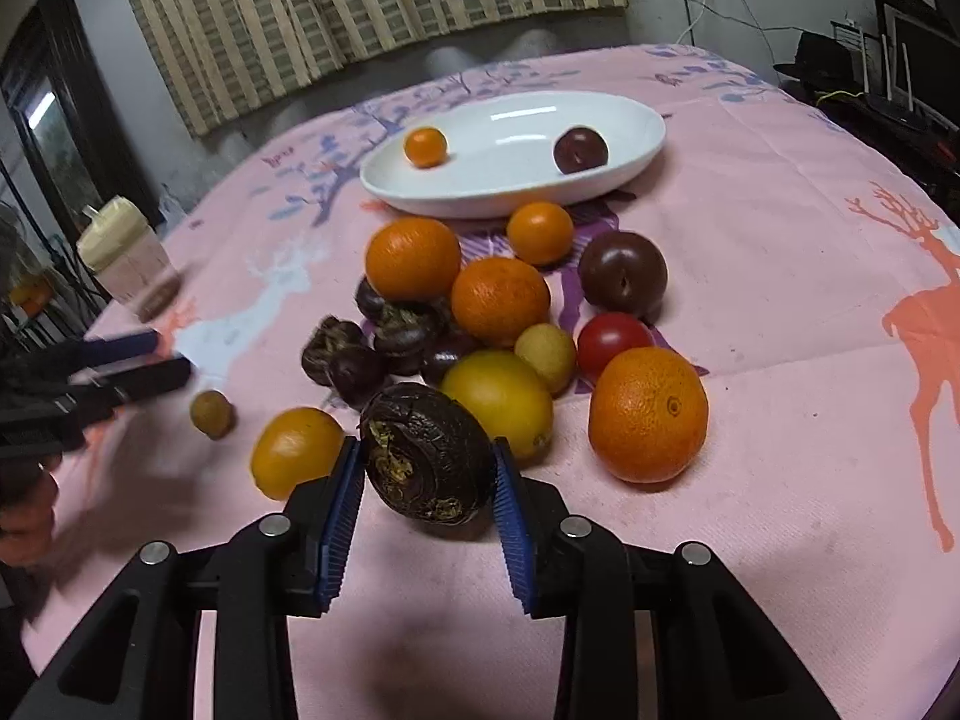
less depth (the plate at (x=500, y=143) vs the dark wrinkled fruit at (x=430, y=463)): The dark wrinkled fruit.
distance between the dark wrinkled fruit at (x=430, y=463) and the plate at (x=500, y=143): 34.9 cm.
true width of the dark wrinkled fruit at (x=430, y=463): 4.2 cm.
